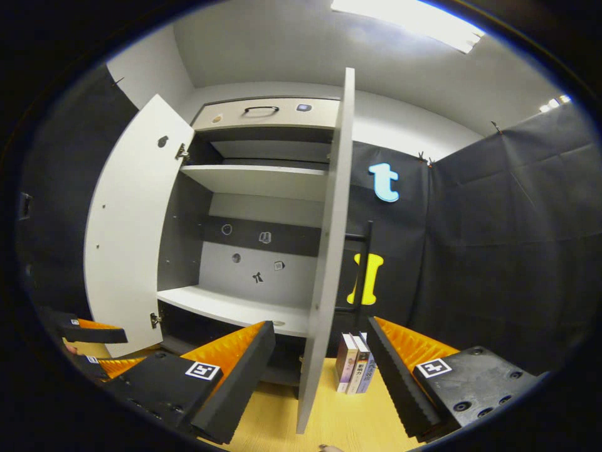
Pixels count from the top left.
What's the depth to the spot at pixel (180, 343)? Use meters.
Maybe 0.490 meters.
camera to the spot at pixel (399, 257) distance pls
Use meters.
Around 1.022 meters.
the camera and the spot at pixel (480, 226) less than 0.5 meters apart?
no
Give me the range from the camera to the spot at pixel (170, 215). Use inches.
About 21.5 inches from the camera.
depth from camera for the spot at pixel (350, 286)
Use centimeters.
The camera is 100.9 centimeters from the spot at pixel (350, 286).
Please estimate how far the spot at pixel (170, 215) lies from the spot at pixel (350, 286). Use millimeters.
Looks like 924 millimeters.
